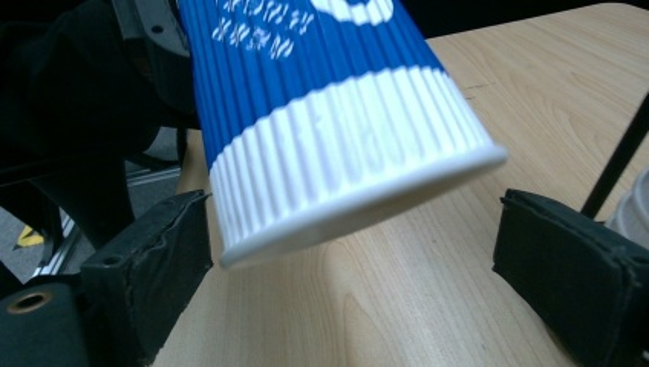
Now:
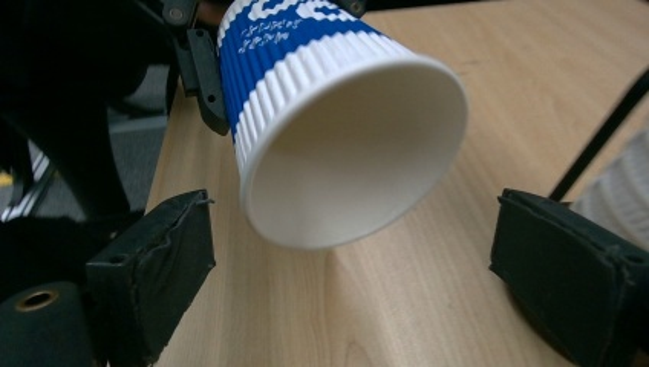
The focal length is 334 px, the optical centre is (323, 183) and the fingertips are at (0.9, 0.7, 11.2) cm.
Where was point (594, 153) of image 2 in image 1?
[623, 167]
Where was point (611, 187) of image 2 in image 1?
[645, 203]
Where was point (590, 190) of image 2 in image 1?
[623, 207]
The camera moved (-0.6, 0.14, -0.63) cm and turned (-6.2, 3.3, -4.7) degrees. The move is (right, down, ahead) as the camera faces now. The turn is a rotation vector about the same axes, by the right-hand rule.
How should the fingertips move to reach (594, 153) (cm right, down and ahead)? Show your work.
In image 1: (623, 167)
Lens distortion: small
With the camera's turn undone = (623, 167) rotated by (6.2, -3.3, 4.7) degrees = (594, 155)
Shift in y = 155 - 153 = 2 px, too small to triangulate
Depth ≈ 14.8 cm
Right of the camera = (x - centre x) * depth / focal length = (594 - 323) * 14.8 / 334 = 12.0 cm
Down from the camera = (y - centre y) * depth / focal length = (153 - 183) * 14.8 / 334 = -1.3 cm
Offset = (right, down, depth) - fingertips = (12.0, -1.3, 14.8) - (0.9, 0.7, 11.2) = (11.1, -2.0, 3.6) cm
If I closed now, would that point be between the fingertips? no
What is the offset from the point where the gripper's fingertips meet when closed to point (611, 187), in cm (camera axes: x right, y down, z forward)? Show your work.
In image 1: (645, 203)
Lens distortion: small
With the camera's turn undone = (645, 203) rotated by (6.2, -3.3, 4.7) degrees = (607, 191)
Shift in x = 607 - 611 = -4 px, too small to triangulate
Depth ≈ 14.3 cm
Right of the camera ≈ 12.5 cm
Down from the camera ≈ 0.2 cm
Offset = (right, down, depth) - fingertips = (12.5, 0.2, 14.3) - (0.9, 0.7, 11.2) = (11.6, -0.5, 3.1) cm
If I closed now, would that point be between the fingertips? no
